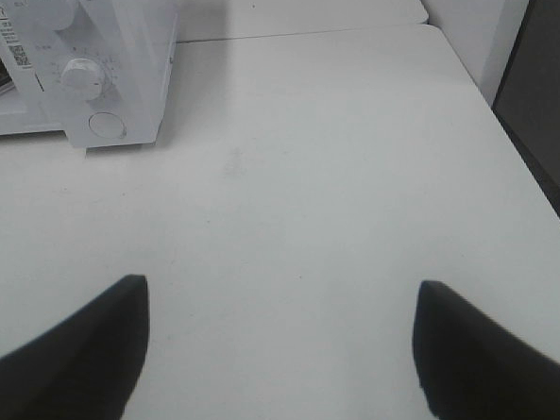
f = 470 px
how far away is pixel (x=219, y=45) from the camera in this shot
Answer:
around 67.5 centimeters
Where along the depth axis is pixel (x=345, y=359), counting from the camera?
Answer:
around 37.0 centimeters
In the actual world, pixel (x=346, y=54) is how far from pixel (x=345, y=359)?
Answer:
around 43.3 centimeters
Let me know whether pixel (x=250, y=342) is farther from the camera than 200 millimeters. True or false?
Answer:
true
